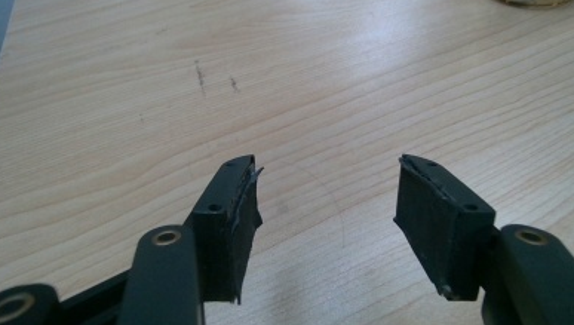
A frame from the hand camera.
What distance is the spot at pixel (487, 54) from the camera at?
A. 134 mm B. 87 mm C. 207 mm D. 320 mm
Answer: C
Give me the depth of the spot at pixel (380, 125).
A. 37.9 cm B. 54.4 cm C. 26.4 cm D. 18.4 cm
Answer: D
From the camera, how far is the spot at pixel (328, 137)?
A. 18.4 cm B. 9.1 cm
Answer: A
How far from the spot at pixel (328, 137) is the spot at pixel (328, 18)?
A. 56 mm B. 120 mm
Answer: B
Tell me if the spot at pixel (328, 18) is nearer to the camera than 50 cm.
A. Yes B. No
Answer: A
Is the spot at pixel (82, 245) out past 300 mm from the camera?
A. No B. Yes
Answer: A
